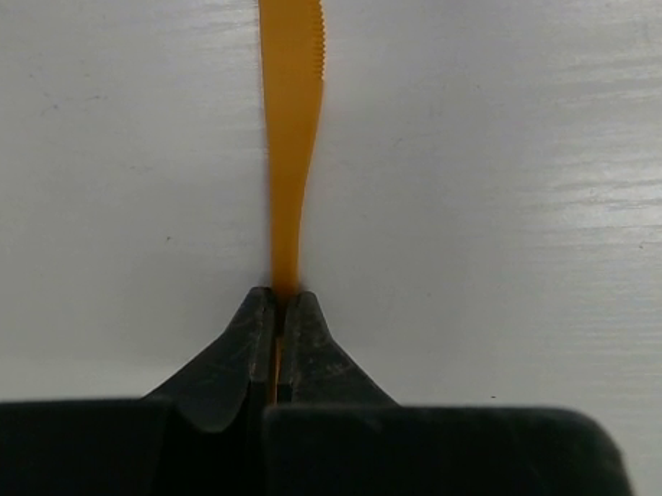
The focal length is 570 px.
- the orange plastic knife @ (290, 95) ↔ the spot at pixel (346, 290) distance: 5.3 centimetres
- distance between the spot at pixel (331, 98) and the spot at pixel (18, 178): 8.5 centimetres
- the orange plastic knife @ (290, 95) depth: 12.8 centimetres
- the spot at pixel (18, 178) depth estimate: 14.3 centimetres
